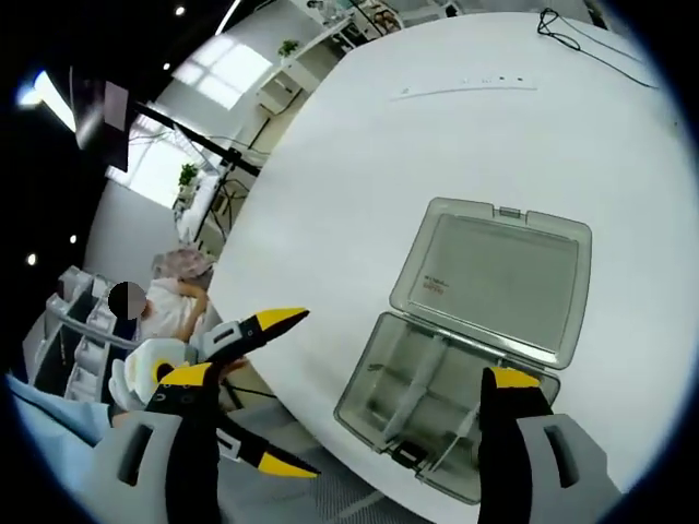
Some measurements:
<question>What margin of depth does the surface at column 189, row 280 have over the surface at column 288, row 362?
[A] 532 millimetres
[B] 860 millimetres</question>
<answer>[B]</answer>
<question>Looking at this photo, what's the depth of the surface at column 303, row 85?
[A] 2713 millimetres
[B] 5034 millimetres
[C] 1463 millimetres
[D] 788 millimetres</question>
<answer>[A]</answer>
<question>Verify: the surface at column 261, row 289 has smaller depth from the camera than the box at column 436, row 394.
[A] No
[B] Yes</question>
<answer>[A]</answer>
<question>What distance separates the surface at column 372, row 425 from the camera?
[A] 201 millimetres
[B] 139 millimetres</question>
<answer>[A]</answer>
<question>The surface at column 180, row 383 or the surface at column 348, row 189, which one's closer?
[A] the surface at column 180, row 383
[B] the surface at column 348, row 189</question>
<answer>[A]</answer>
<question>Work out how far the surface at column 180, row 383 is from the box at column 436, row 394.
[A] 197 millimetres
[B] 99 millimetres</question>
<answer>[A]</answer>
